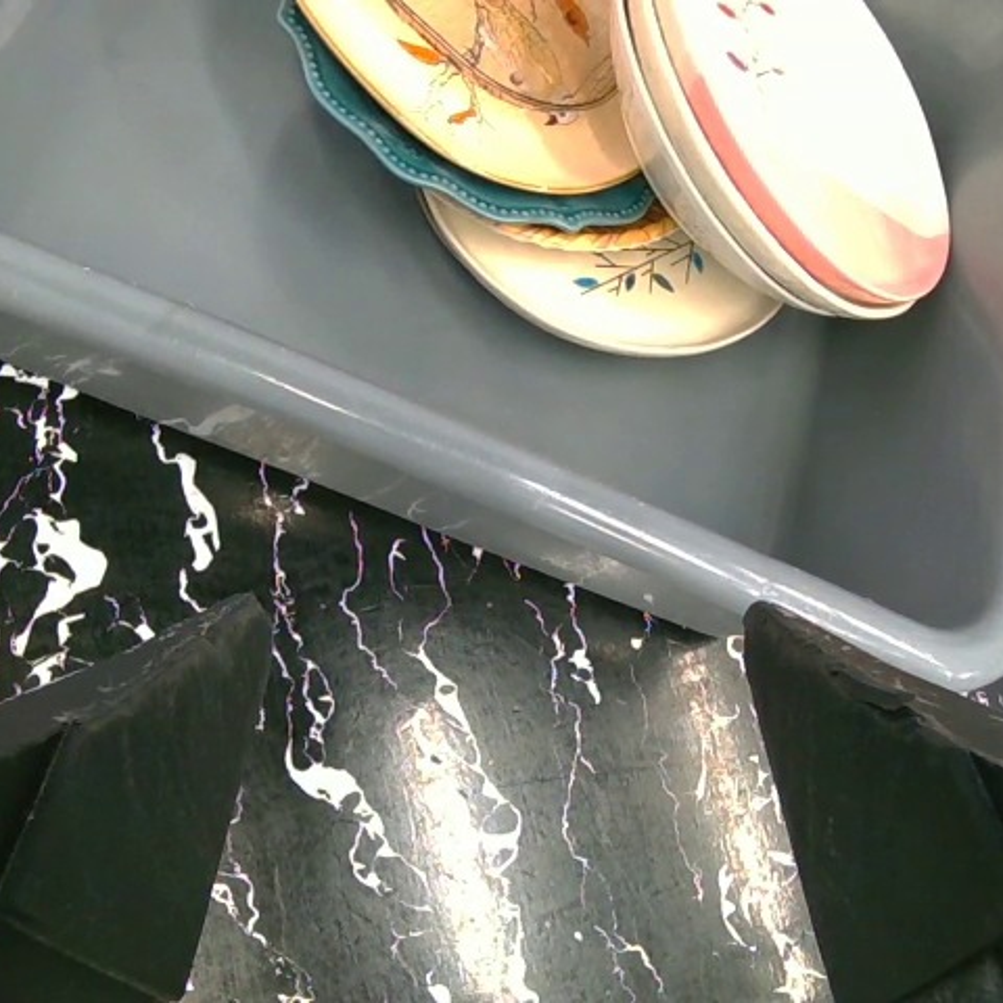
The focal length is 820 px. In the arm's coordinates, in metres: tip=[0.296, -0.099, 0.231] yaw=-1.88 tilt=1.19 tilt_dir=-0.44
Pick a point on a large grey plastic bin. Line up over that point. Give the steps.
Large grey plastic bin: at (107, 193)
Going straight down, the gripper lands at: (355, 698)
Offset right in the image ~ -0.131 m
Offset up in the image ~ 0.224 m
Image right, in the arm's axes = (cos(yaw), sin(yaw)) = (cos(-1.88), sin(-1.88)) = (-0.304, -0.953)
Image up, in the arm's axes = (-sin(yaw), cos(yaw)) = (0.953, -0.304)
Move = offset right * image right + offset up * image up = -0.131 * (-0.304, -0.953) + 0.224 * (0.953, -0.304) = (0.253, 0.057) m
Goal = tip + move = (0.296, -0.099) + (0.253, 0.057) = (0.549, -0.042) m
Distance to move = sqrt(0.253**2 + 0.057**2) = 0.259 m
Lined up to begin with (within 0.02 m)? 0.259 >= 0.02, so no
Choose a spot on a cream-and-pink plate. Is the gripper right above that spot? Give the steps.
Cream-and-pink plate: at (803, 99)
Going straight down, the gripper lands at: (355, 698)
Offset right in the image ~ 0.156 m
Offset up in the image ~ 0.248 m
Image right, in the arm's axes = (cos(yaw), sin(yaw)) = (cos(-1.88), sin(-1.88)) = (-0.304, -0.953)
Image up, in the arm's axes = (-sin(yaw), cos(yaw)) = (0.953, -0.304)
Move = offset right * image right + offset up * image up = 0.156 * (-0.304, -0.953) + 0.248 * (0.953, -0.304) = (0.189, -0.224) m
Goal = tip + move = (0.296, -0.099) + (0.189, -0.224) = (0.485, -0.323) m
Distance to move = sqrt(0.189**2 + (-0.224)**2) = 0.293 m
Lined up (within 0.02 m)? 0.293 >= 0.02, so no
